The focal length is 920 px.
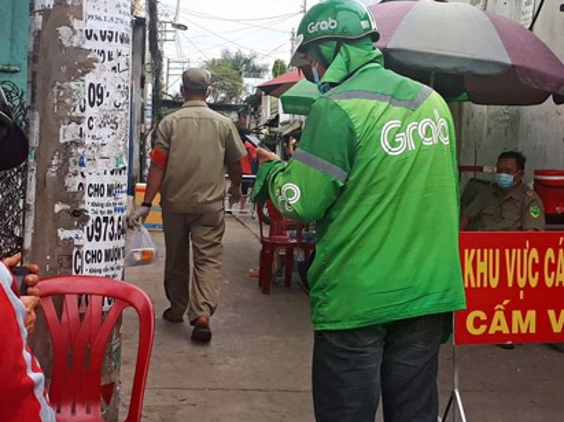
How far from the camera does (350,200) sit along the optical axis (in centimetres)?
302

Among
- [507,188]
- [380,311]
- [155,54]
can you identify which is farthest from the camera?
[155,54]

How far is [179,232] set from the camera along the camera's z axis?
7102 millimetres

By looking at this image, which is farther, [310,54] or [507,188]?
[507,188]

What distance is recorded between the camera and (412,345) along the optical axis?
10.00 ft

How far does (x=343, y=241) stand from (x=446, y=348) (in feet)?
14.4

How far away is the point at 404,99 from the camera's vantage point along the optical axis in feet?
10.0

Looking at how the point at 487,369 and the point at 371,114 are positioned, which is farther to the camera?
the point at 487,369

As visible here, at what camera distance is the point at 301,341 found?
7.04 metres

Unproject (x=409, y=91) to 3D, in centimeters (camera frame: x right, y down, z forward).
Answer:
(43, -40, 309)

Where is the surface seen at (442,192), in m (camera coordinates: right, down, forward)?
(0.54, -0.06, 3.10)

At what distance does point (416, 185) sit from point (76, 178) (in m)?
1.25

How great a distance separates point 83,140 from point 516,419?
316 cm

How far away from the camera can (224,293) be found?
351 inches

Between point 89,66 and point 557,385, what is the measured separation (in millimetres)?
4034

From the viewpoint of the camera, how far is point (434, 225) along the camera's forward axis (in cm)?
307

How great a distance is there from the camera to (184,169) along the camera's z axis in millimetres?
6952

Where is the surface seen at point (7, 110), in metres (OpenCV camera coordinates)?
(-0.47, -0.17, 1.59)

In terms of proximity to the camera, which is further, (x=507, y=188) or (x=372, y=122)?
(x=507, y=188)

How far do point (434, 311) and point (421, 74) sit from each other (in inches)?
192

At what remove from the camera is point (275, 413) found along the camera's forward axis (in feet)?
17.0

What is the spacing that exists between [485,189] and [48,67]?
5.28m

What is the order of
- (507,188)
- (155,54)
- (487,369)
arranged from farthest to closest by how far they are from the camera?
(155,54) → (507,188) → (487,369)
